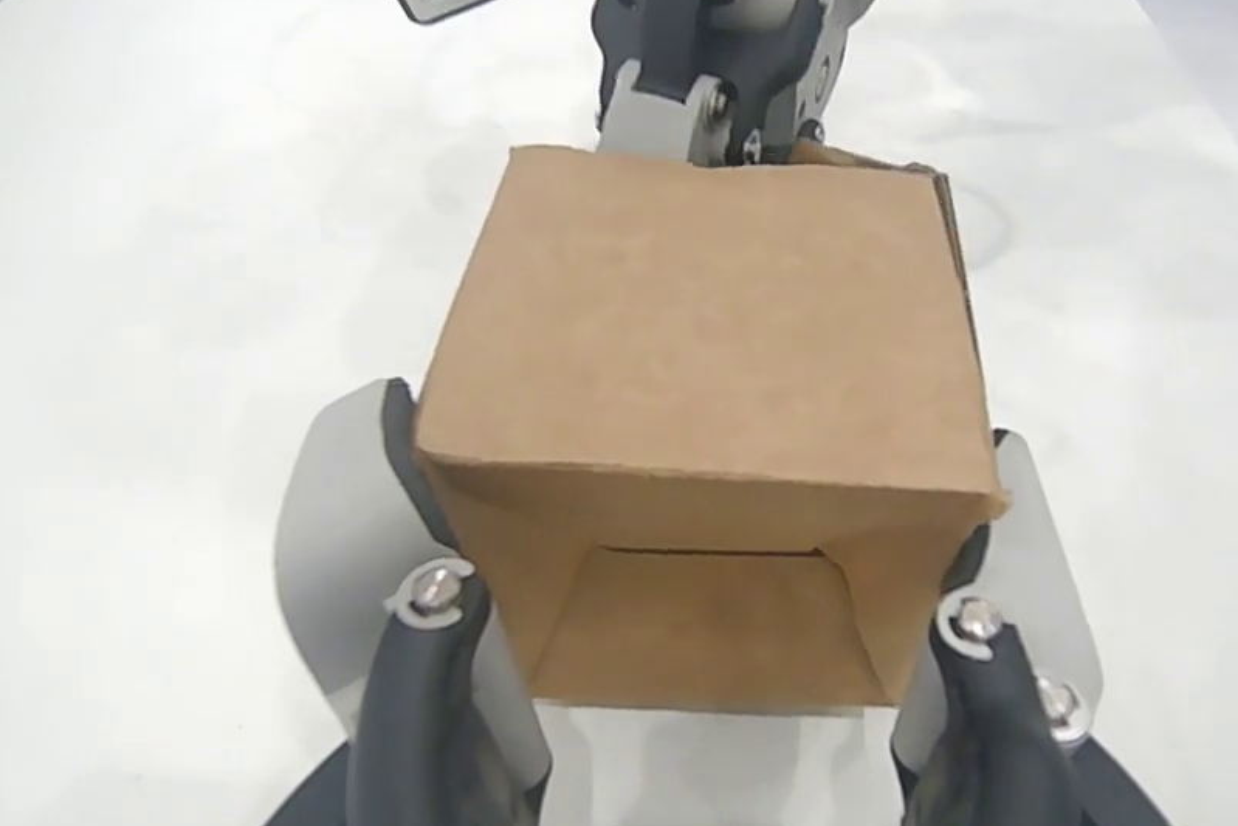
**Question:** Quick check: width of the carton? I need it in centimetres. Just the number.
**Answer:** 7.5

